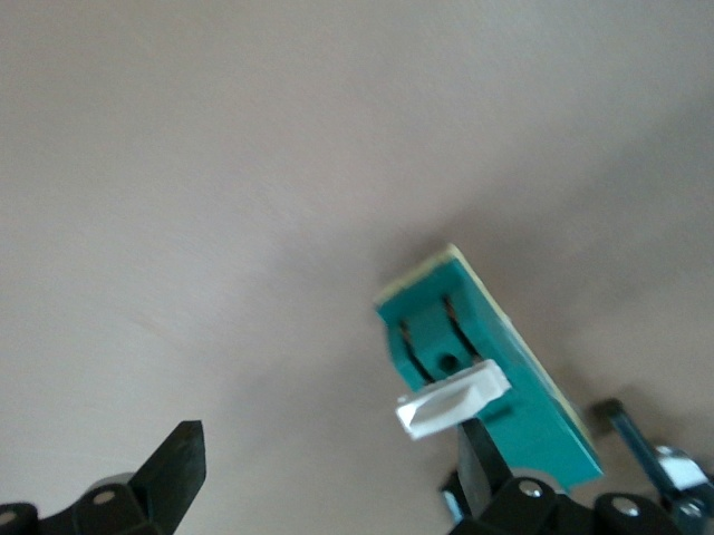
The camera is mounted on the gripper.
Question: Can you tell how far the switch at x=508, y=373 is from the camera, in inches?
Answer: 7 in

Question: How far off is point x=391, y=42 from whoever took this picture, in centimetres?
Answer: 18 cm

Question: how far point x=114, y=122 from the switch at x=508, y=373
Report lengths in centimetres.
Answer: 23 cm

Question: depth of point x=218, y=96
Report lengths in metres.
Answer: 0.21 m

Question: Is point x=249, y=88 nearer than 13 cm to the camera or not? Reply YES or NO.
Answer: NO

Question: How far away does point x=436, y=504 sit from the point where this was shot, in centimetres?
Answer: 25 cm

